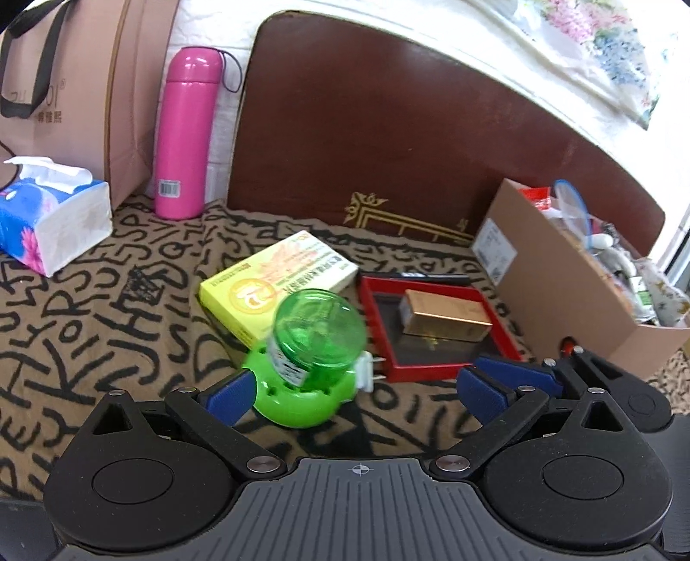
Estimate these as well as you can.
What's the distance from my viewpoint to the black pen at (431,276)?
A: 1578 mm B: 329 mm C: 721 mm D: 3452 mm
B
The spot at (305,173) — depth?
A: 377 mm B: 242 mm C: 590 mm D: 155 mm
A
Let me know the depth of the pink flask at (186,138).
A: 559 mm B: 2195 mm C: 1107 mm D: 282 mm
D
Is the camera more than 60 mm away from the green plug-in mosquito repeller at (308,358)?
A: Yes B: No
A
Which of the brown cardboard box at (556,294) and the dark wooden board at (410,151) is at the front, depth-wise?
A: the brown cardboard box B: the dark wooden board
A
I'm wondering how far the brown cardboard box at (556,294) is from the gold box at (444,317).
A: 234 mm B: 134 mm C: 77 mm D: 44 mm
B
